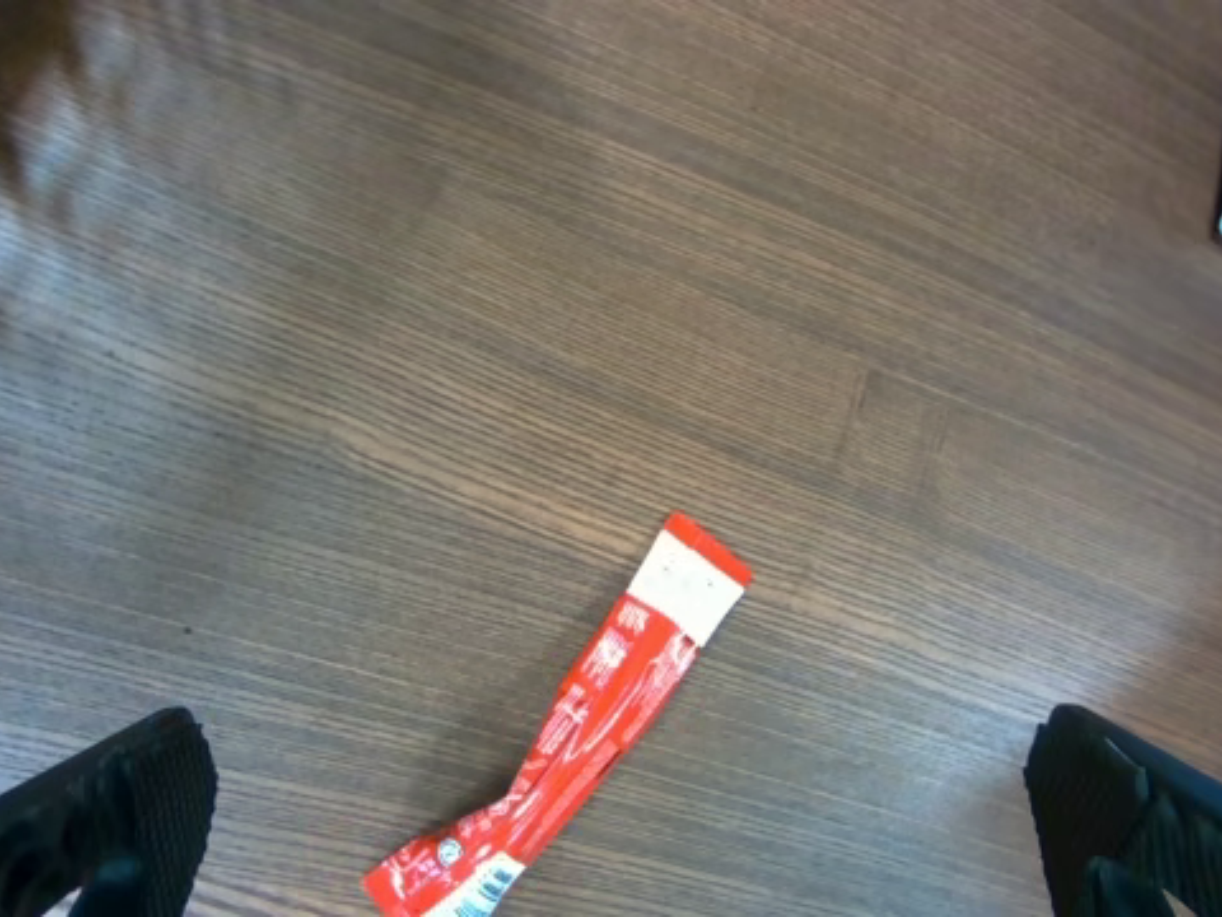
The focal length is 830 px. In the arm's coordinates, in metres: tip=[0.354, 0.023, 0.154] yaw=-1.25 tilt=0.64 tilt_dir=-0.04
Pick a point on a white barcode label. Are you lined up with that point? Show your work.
White barcode label: pixel (502, 869)
Going straight down, the gripper lands at: (479, 640)
Offset right in the image ≈ 0.008 m
Offset up in the image ≈ -0.066 m
Image right, in the arm's axes = (cos(yaw), sin(yaw)) = (cos(-1.25), sin(-1.25)) = (0.315, -0.949)
Image up, in the arm's axes = (-sin(yaw), cos(yaw)) = (0.949, 0.315)
Move = offset right × image right + offset up × image up = 0.008 × (0.315, -0.949) + (-0.066) × (0.949, 0.315) = (-0.060, -0.028) m
Goal = tip + move = (0.354, 0.023) + (-0.060, -0.028) = (0.294, -0.005) m
Distance to move = √((-0.060)² + (-0.028)²) = 0.066 m
Lined up (within 0.02 m)? 0.066 ≥ 0.02, so no
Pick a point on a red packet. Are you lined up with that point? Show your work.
Red packet: pixel (446, 877)
Going straight down, the gripper lands at: (479, 640)
Offset right in the image ≈ -0.008 m
Offset up in the image ≈ -0.068 m
Image right, in the arm's axes = (cos(yaw), sin(yaw)) = (cos(-1.25), sin(-1.25)) = (0.315, -0.949)
Image up, in the arm's axes = (-sin(yaw), cos(yaw)) = (0.949, 0.315)
Move = offset right × image right + offset up × image up = -0.008 × (0.315, -0.949) + (-0.068) × (0.949, 0.315) = (-0.067, -0.014) m
Goal = tip + move = (0.354, 0.023) + (-0.067, -0.014) = (0.287, 0.009) m
Distance to move = √((-0.067)² + (-0.014)²) = 0.068 m
Lined up (within 0.02 m)? 0.068 ≥ 0.02, so no
